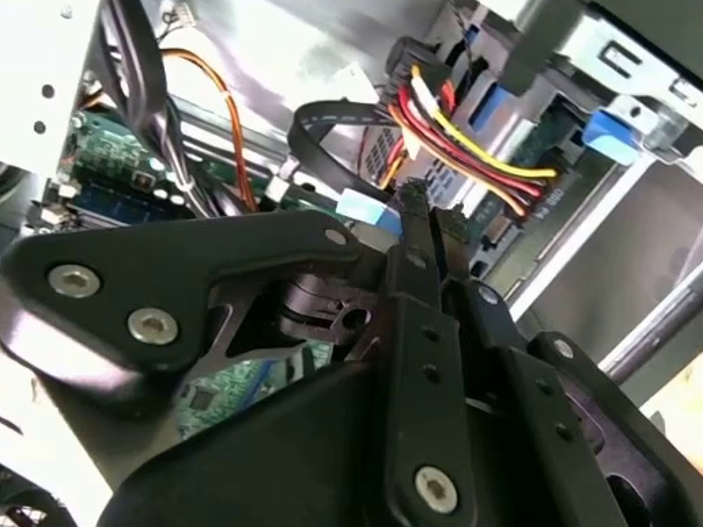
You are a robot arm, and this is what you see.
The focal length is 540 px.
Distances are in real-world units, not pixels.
point (48, 29) → point (299, 304) length	0.086 meters
nearest pick (point (0, 352), point (250, 285))	point (0, 352)
point (250, 285) distance from point (329, 251)	0.020 meters
